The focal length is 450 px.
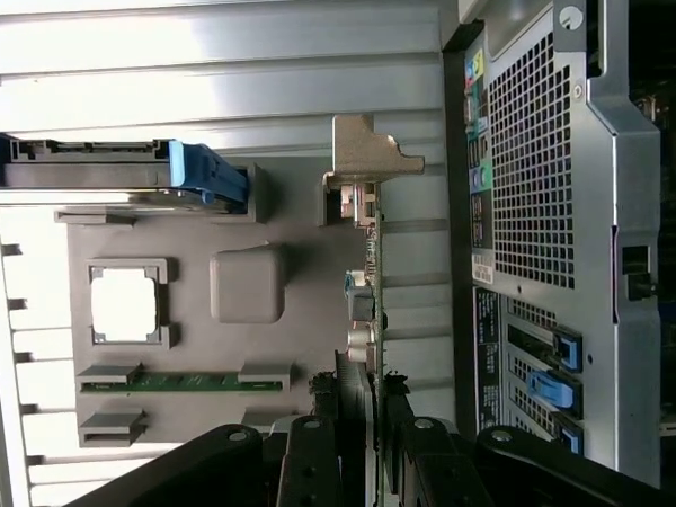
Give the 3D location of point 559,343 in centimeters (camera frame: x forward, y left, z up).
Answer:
(19.7, -9.9, -4.0)

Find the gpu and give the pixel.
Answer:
(363, 279)

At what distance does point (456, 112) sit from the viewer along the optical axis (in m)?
0.30

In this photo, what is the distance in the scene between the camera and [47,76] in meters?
0.31

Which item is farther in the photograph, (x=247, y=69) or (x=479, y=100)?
(x=247, y=69)

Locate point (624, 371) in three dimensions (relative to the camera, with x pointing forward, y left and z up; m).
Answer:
(0.160, -0.104, -0.043)

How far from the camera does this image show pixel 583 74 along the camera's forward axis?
0.560 ft

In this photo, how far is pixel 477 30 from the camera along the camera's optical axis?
0.888ft

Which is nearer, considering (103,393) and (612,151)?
(612,151)

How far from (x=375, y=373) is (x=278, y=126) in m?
0.23

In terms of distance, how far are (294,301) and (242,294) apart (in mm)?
144

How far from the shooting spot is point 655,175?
15.6cm

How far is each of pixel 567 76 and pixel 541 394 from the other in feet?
0.46

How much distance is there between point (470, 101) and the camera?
290 mm

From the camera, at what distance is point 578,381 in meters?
0.18

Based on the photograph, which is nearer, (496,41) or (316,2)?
(496,41)

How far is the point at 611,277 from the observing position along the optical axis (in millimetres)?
161

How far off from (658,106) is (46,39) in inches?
16.85

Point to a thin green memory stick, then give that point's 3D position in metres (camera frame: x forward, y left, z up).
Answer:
(184, 382), at (0.304, 0.107, -0.090)
